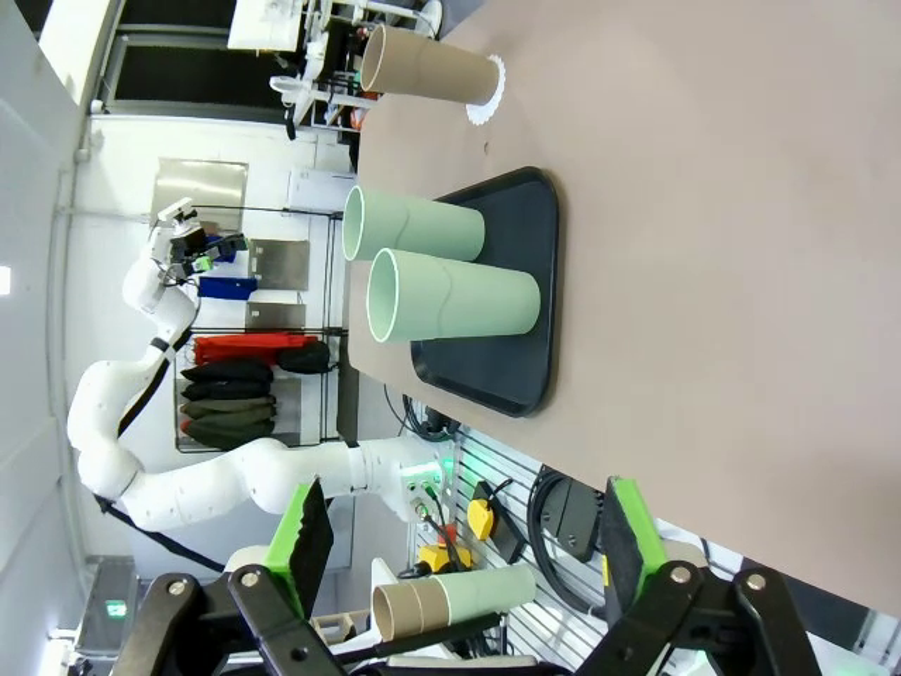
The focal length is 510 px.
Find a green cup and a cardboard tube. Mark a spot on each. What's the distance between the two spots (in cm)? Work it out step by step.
Green cup: at (420, 296), depth: about 43.9 cm
Cardboard tube: at (404, 62), depth: about 51.1 cm
Gap in the image plane: about 28.1 cm
Depth gap = 51.1 - 43.9 = 7.2 cm
Straight-line distance = sqrt(gap in the image plane^2 + depth gap^2) = sqrt(28.1^2 + 7.2^2) = 29.0 cm
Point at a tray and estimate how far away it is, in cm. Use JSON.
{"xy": [501, 372], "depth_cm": 57.4}
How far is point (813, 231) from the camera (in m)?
0.25
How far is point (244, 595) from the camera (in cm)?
9.1
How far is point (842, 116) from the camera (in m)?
0.22
